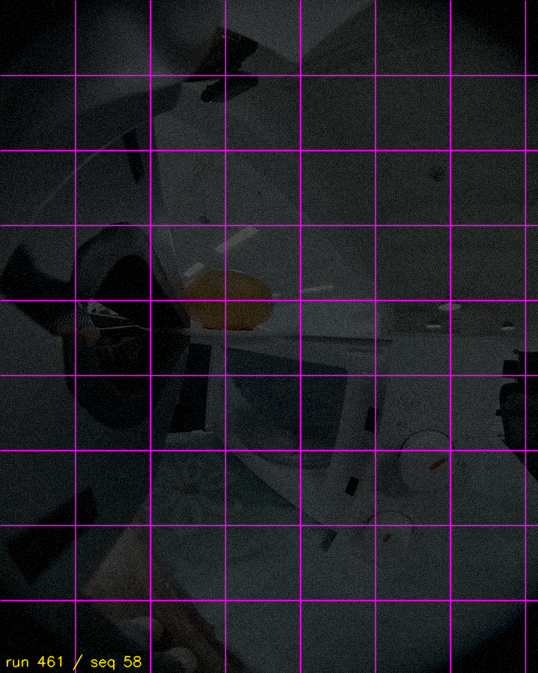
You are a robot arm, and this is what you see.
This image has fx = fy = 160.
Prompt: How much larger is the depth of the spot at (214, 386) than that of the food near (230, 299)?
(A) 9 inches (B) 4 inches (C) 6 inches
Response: (A)

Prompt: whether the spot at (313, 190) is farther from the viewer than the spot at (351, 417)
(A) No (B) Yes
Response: (B)

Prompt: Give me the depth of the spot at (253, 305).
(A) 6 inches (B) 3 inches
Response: (A)

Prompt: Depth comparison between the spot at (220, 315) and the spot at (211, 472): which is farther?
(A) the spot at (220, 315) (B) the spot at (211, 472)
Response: (B)

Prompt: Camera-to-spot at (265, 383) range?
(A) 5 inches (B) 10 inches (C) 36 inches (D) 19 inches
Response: (D)

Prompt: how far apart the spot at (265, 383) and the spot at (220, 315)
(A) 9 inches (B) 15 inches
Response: (B)

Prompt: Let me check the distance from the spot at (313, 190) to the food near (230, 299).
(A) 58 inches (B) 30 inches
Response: (A)

